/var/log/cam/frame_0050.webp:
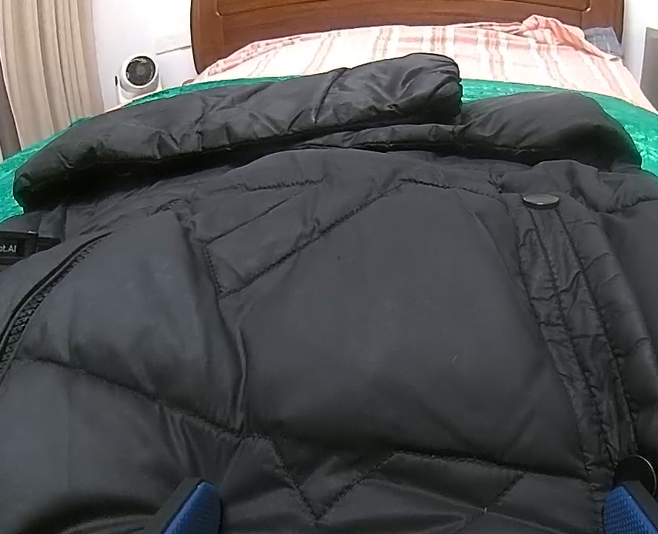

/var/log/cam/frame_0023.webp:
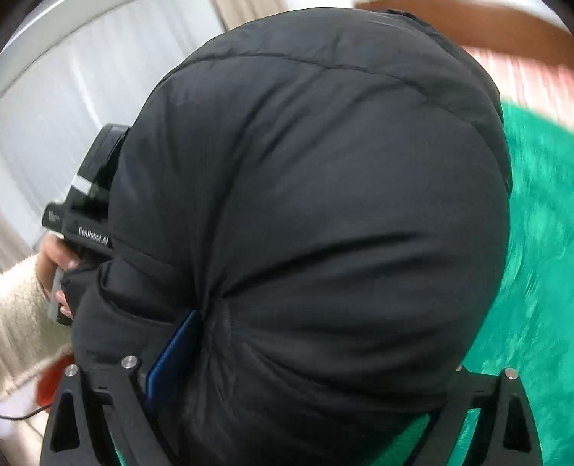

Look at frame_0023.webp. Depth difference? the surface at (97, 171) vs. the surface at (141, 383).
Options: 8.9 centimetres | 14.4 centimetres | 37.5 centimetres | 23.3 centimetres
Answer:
8.9 centimetres
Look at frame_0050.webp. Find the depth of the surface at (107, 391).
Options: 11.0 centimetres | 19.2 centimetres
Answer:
11.0 centimetres
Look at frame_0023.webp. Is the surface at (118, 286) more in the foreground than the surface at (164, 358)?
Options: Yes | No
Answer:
No
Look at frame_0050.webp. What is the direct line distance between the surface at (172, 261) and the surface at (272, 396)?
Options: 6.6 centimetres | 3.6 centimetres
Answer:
6.6 centimetres
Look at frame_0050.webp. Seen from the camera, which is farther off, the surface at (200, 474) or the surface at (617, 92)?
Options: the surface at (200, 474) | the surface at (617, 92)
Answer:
the surface at (617, 92)
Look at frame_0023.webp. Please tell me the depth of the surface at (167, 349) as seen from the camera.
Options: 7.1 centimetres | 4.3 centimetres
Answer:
7.1 centimetres
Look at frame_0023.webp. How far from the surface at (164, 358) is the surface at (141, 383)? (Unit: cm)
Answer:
1.4 centimetres
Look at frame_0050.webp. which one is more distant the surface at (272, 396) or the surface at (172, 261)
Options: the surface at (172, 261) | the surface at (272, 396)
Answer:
the surface at (172, 261)
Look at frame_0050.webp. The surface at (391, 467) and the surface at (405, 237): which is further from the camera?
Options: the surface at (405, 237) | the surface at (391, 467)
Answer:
the surface at (405, 237)
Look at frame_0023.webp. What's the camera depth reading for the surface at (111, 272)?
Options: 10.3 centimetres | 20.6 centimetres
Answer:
10.3 centimetres
